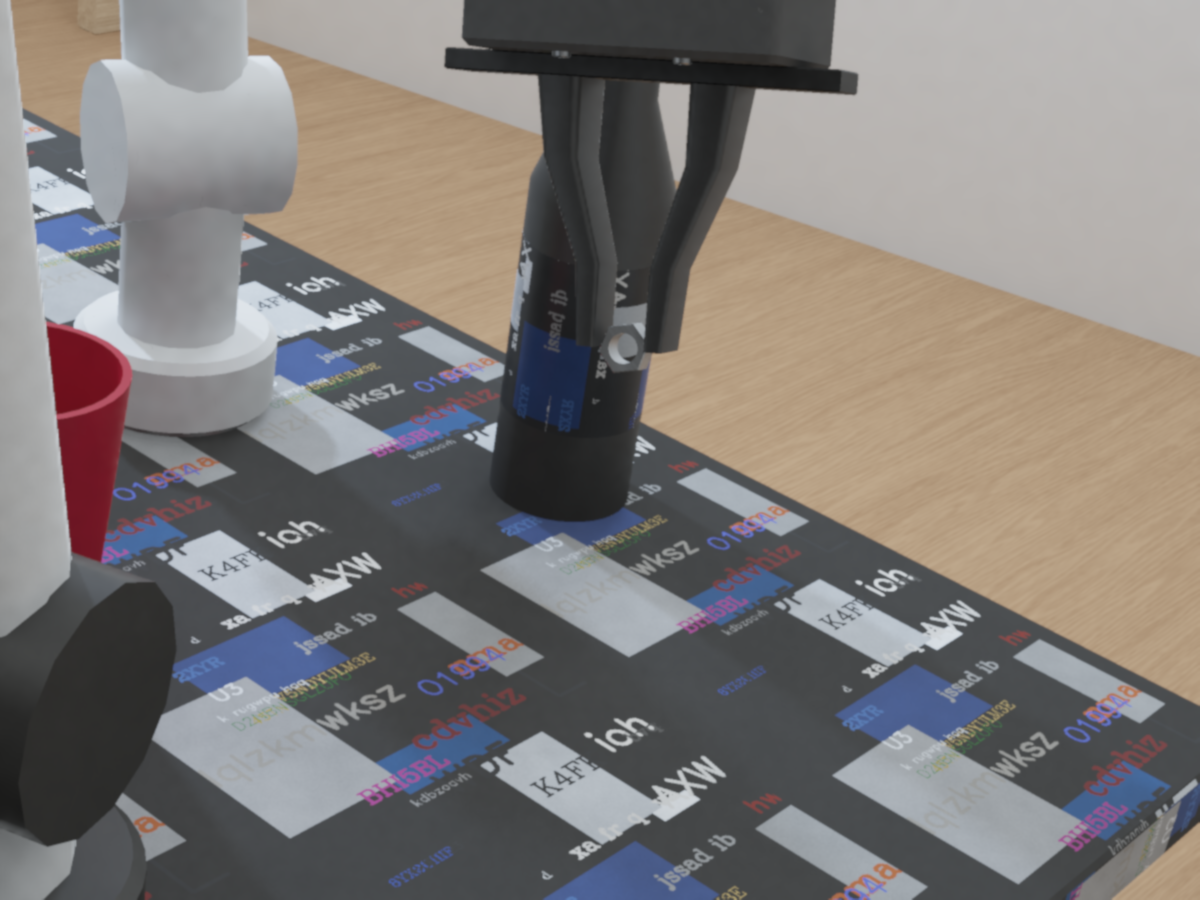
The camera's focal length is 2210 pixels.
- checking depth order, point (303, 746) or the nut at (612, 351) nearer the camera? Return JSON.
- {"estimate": "nut at (612, 351)"}
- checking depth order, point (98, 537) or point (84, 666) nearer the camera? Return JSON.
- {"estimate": "point (84, 666)"}
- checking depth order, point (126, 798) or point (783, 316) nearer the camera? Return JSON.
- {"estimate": "point (126, 798)"}
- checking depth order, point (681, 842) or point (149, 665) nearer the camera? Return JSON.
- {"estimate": "point (149, 665)"}
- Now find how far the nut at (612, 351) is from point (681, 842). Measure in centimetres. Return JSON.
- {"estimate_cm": 20.6}
